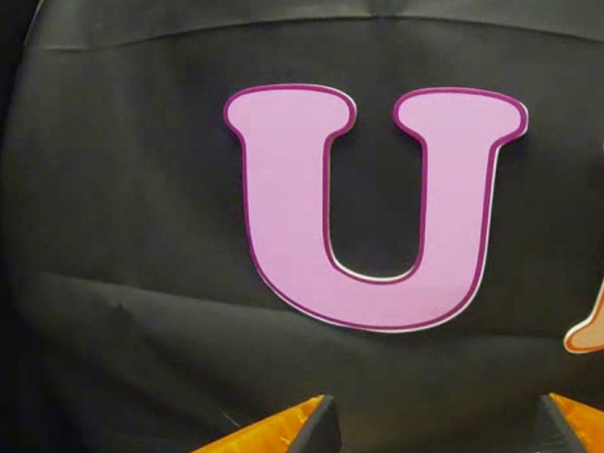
**Question:** Depth-wise, the surface at <136, 315> or the surface at <532, 287>: which comes first? Use a full sentence.
**Answer:** Between the surface at <136, 315> and the surface at <532, 287>, the one more in the foreground is the surface at <532, 287>.

**Question:** What is the depth value of the surface at <413, 410>? Roughly is fine. Use a full sentence.
**Answer:** Measured from the camera, the surface at <413, 410> is 46 centimeters away.

**Question:** Please give distance of the surface at <136, 315> from the surface at <484, 121>. Roughly is fine. Use a full sentence.
**Answer:** The 3D distance between the surface at <136, 315> and the surface at <484, 121> comes to 52 centimeters.

**Question:** What depth does the camera see the surface at <417, 250> at? Roughly is fine. Use a full sentence.
**Answer:** From the lens, the surface at <417, 250> is about 40 centimeters away.

